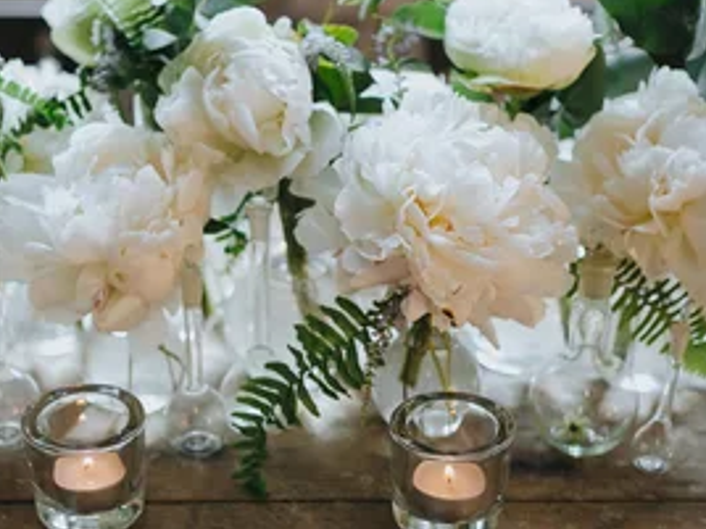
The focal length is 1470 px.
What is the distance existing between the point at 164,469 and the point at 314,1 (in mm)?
2078

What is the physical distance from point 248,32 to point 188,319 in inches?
10.5

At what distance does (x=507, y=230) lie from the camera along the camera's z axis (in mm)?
1008

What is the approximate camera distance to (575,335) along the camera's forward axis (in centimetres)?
125

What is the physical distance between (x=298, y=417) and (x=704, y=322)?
341 millimetres

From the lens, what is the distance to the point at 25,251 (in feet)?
3.41

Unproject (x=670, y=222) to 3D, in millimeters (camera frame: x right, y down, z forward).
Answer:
(230, -30, 1068)

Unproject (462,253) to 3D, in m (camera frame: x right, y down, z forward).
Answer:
(0.07, -0.01, 0.99)

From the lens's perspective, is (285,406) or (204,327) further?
(204,327)

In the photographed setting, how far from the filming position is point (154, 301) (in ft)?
3.48

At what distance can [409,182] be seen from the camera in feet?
3.31

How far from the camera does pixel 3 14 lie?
1.85m

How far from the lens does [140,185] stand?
40.3 inches

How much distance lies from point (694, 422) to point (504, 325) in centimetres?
22

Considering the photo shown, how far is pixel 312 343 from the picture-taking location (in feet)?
3.58

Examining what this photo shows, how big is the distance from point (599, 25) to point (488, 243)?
0.32m

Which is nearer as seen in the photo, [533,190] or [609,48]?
[533,190]

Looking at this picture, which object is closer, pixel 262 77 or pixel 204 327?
pixel 262 77

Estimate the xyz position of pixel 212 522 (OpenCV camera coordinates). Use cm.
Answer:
(-11, 20, 111)

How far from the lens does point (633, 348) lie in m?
1.26

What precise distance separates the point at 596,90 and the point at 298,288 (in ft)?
0.96
